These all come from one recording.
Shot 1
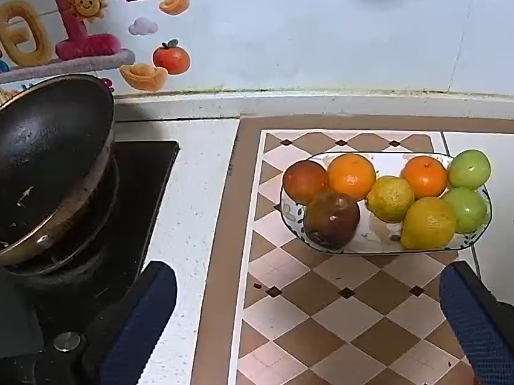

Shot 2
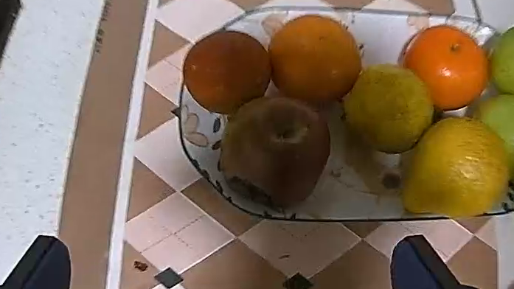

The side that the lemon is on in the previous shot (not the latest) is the right.
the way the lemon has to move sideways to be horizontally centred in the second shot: left.
